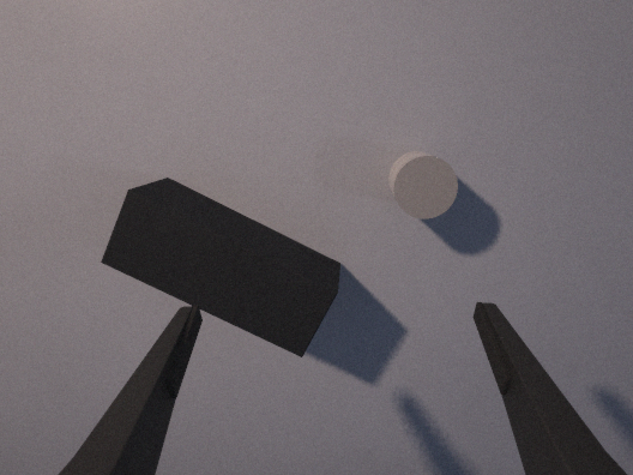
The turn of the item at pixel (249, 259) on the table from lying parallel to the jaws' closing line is 28 degrees.
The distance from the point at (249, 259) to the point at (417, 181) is 7.9 centimetres.
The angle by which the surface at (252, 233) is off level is 90 degrees.
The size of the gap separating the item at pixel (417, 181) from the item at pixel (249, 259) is 4.4 centimetres.
